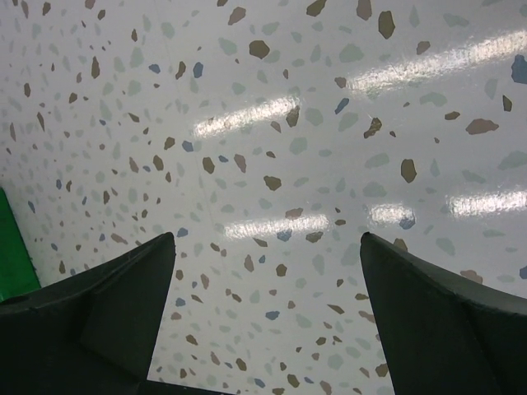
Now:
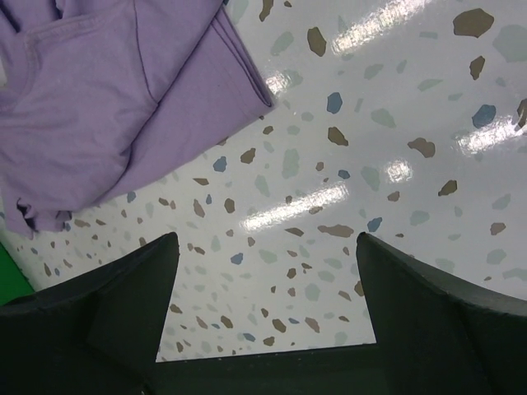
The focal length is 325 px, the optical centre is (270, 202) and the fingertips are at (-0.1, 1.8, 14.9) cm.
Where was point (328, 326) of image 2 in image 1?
[340, 392]
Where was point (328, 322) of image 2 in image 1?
[341, 389]
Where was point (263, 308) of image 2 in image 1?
[283, 362]
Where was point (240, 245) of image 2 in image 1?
[279, 305]
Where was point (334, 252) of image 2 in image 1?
[367, 335]
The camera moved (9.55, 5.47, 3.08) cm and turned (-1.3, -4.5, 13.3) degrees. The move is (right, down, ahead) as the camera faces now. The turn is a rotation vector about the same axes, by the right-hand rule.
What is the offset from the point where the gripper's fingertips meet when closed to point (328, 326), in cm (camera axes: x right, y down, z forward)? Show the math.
Match in image 1: (340, 392)
Lens distortion: small
With the camera's turn undone = (340, 392) rotated by (1.3, 4.5, -13.3) degrees = (408, 363)
Shift in x = 408 - 328 = 80 px
Pixels from centre = 408 - 270 = 138 px
Depth = (focal length * move right - pixels from centre * move ahead) / shift = (325 * 9.55 - 138 * 3.08) / 80 = (3103.75 - 425.04) / 80 = 2678.71 / 80 = 33.5 cm
Right of the camera = (x - centre x) * depth / focal length = (328 - 270) * 33.5 / 325 = 6.0 cm
Down from the camera = (y - centre y) * depth / focal length = (326 - 202) * 33.5 / 325 = 12.8 cm
From the fingertips = (right, down, depth) - fingertips = (6.0, 12.8, 33.5) - (-0.1, 1.8, 14.9) = (6.1, 11.0, 18.6) cm
If I closed now, would that point be between the fingertips? no
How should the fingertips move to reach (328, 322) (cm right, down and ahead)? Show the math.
Match in image 1: (341, 389)
Lens distortion: small
With the camera's turn undone = (341, 389) rotated by (1.3, 4.5, -13.3) degrees = (408, 360)
Shift in x = 408 - 328 = 80 px
Pixels from centre = 408 - 270 = 138 px
Depth = (focal length * move right - pixels from centre * move ahead) / shift = (325 * 9.55 - 138 * 3.08) / 80 = (3103.75 - 425.04) / 80 = 2678.71 / 80 = 33.5 cm
Right of the camera = (x - centre x) * depth / focal length = (328 - 270) * 33.5 / 325 = 6.0 cm
Down from the camera = (y - centre y) * depth / focal length = (322 - 202) * 33.5 / 325 = 12.4 cm
From the fingertips = (right, down, depth) - fingertips = (6.0, 12.4, 33.5) - (-0.1, 1.8, 14.9) = (6.1, 10.6, 18.6) cm
If I closed now, would that point be between the fingertips? no
